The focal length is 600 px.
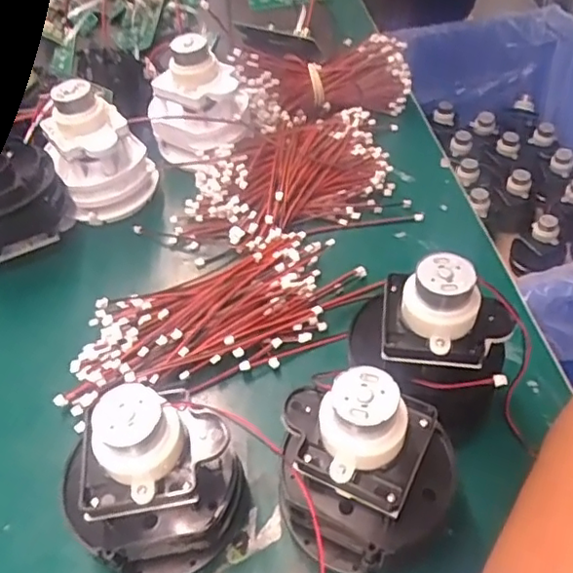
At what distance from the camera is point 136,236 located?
39.5cm

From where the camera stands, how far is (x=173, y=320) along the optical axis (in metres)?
0.319

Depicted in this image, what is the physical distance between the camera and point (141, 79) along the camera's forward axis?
42.1cm

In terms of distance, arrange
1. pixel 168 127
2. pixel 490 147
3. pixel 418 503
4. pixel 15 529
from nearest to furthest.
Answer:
pixel 418 503
pixel 15 529
pixel 168 127
pixel 490 147

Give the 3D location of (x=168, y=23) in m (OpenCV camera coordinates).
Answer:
(-0.109, -0.243, 0.559)

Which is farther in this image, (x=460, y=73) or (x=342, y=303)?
(x=460, y=73)

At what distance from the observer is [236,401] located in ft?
1.043

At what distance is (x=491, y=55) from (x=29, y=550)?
939 millimetres

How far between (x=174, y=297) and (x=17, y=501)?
0.124 m

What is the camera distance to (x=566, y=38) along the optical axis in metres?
0.891

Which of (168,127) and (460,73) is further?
(460,73)

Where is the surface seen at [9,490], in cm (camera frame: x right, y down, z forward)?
(-13.2, 9.7, 28.7)

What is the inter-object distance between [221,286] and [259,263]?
32mm

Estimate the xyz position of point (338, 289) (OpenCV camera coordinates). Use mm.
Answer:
(30, 2, 349)

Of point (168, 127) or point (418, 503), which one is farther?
point (168, 127)

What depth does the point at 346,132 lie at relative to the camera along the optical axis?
413 mm

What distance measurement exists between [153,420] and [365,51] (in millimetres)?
346

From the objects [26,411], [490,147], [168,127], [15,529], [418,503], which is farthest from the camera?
[490,147]

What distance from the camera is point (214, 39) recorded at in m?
0.556

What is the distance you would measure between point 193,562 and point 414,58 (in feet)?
2.869

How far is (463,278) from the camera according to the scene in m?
0.240

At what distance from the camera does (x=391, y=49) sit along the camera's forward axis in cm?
44.1

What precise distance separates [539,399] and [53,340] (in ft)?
0.866
